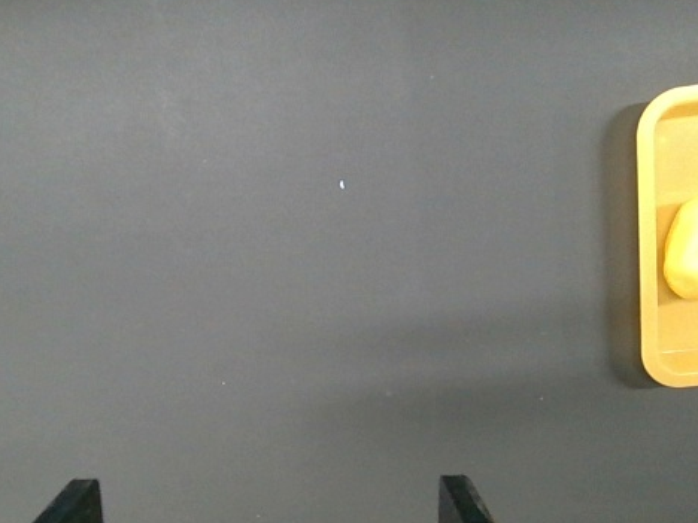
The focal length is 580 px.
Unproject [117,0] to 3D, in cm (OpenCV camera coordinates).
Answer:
(-20.3, -22.8, 50.5)

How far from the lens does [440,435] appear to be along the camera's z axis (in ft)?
1.866

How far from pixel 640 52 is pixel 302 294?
366 mm

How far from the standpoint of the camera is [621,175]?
0.544 metres

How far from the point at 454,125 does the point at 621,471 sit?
37.9 centimetres

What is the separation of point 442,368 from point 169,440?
27.9 cm

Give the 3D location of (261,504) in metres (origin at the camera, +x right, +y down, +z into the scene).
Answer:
(-0.089, 0.248, 0.570)

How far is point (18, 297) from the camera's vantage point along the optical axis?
533mm

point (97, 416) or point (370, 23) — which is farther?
point (97, 416)

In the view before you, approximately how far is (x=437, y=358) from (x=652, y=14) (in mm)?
354

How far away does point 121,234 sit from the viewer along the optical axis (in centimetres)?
53.0

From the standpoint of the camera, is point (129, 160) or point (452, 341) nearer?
point (129, 160)

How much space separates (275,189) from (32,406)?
32.5 centimetres

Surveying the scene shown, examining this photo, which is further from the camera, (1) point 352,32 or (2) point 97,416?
(2) point 97,416

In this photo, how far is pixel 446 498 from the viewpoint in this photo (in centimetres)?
14.1

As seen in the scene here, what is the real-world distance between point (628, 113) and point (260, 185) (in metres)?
0.334

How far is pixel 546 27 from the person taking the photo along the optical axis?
52.4 cm

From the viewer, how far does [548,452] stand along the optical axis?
22.66 inches

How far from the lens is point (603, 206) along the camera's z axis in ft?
1.793

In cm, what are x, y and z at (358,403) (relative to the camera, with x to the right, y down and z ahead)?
(0.9, 13.9, 56.1)

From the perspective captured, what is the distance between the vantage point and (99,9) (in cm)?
50.5
